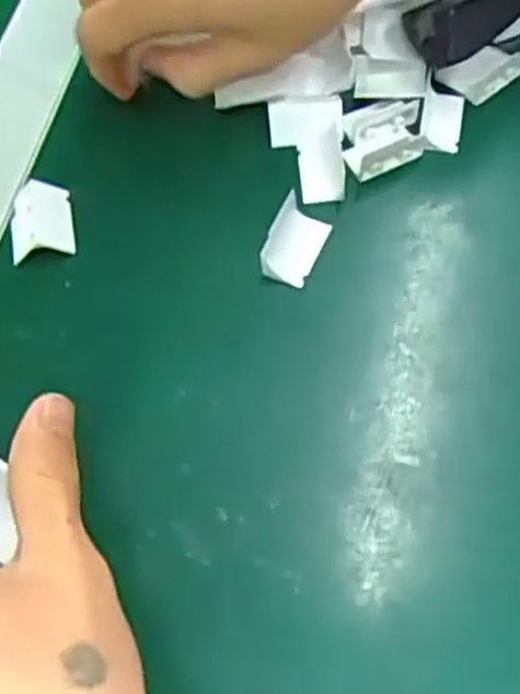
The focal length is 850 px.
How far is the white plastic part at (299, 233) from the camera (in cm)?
35.0
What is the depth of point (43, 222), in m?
0.352
